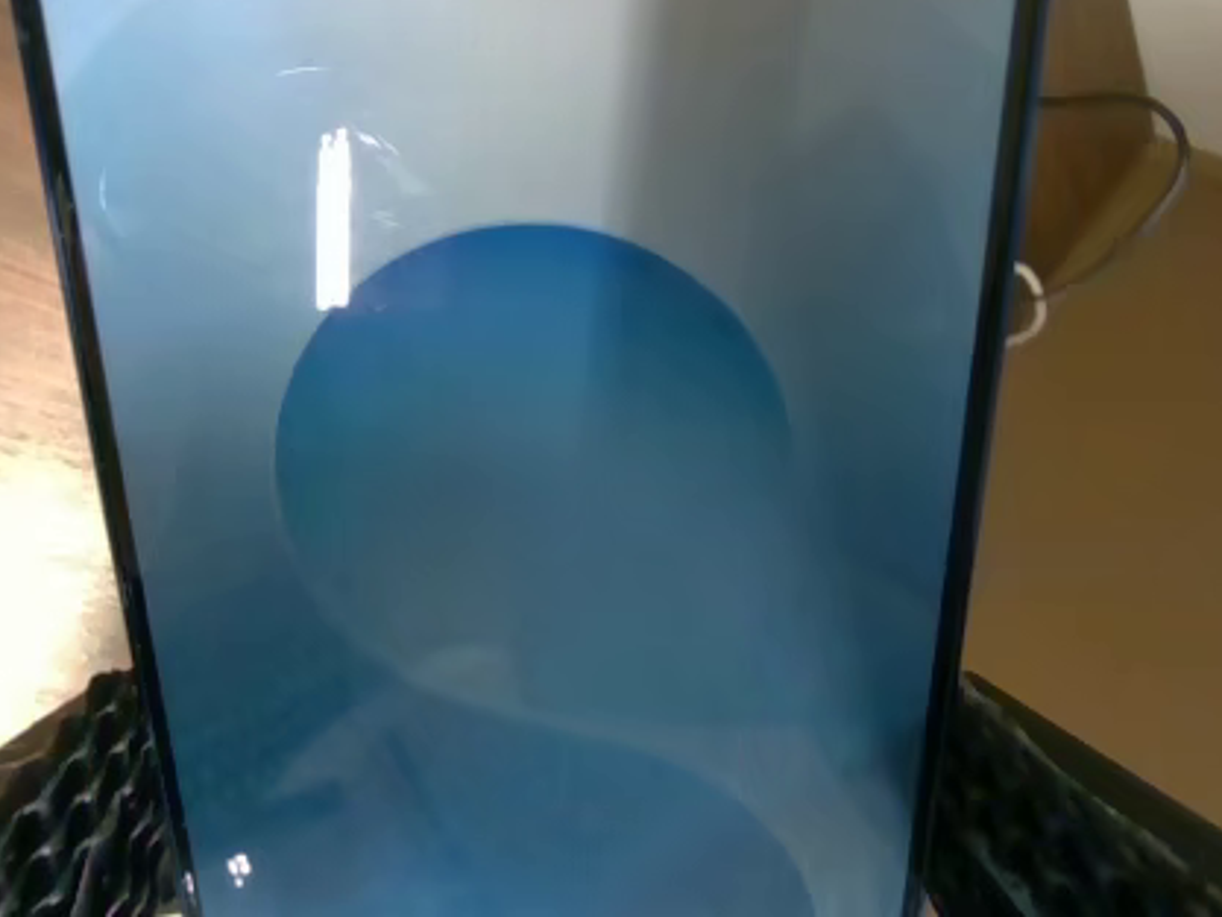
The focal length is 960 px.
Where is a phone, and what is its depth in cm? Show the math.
Position in the image: (534, 139)
Endpoints: (86, 389), (991, 389)
Apparent span = 991 - 86 = 905 px
True span ≈ 7.4 cm
Depth = focal length × true span / apparent span = 960 × 7.4 / 905 = 7.8 cm
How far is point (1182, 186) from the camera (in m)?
0.873
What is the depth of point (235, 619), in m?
0.083
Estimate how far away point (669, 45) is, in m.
0.070
